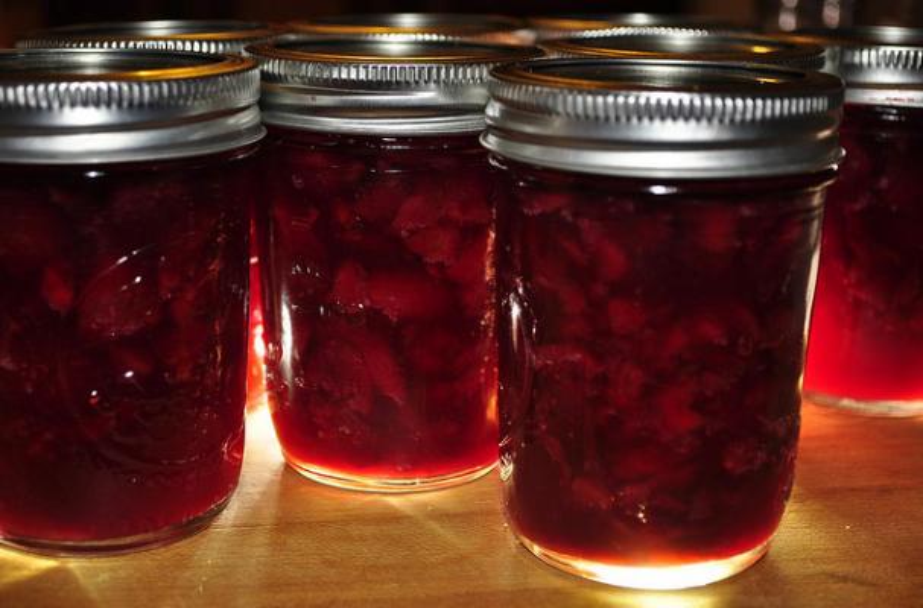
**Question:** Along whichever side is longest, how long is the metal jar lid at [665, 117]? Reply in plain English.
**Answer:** Physically, the metal jar lid at [665, 117] is about 7cm in length.

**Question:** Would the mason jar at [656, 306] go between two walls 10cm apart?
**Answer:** Yes.

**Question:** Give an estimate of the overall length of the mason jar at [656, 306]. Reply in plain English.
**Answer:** Lengthwise, the mason jar at [656, 306] comes in at around 11cm.

